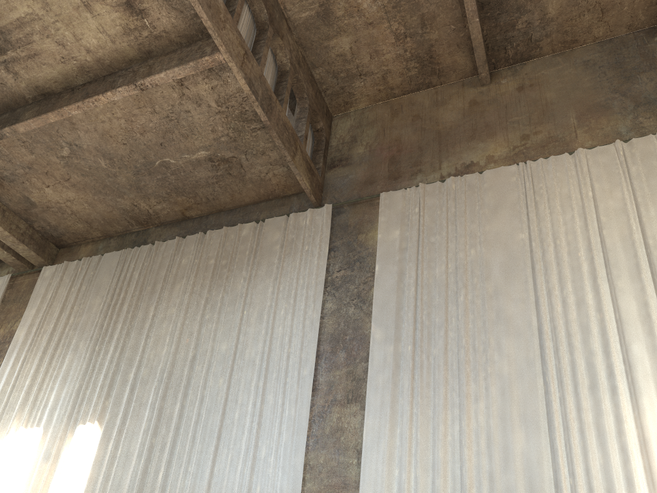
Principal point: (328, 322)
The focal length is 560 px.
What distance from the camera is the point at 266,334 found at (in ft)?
32.6

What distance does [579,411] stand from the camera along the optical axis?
722cm

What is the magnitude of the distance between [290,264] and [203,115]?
3126 mm

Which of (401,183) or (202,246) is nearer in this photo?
(401,183)

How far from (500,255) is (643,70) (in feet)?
14.8

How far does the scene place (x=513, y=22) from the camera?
10.5m

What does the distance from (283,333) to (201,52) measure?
4.65 m

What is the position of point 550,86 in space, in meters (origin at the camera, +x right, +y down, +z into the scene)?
(4.16, -4.42, 10.58)

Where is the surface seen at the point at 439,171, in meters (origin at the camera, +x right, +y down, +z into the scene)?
(2.07, -2.83, 10.57)

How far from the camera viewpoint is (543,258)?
8604 mm

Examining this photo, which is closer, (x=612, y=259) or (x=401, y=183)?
(x=612, y=259)

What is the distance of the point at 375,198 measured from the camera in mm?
10851

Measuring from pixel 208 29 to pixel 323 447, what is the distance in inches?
252

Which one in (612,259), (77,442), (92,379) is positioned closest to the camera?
(612,259)

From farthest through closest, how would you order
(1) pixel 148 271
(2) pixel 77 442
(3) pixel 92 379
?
(1) pixel 148 271
(3) pixel 92 379
(2) pixel 77 442

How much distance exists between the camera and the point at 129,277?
40.2 ft

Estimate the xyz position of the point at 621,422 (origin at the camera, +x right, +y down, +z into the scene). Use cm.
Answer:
(360, 122, 694)

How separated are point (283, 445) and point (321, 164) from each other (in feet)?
19.8

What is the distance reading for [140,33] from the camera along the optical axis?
29.5ft

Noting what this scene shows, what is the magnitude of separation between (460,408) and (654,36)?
7.92 metres

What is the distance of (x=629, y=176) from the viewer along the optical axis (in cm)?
878

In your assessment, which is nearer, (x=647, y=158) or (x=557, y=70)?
(x=647, y=158)

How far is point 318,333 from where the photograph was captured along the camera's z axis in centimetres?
972
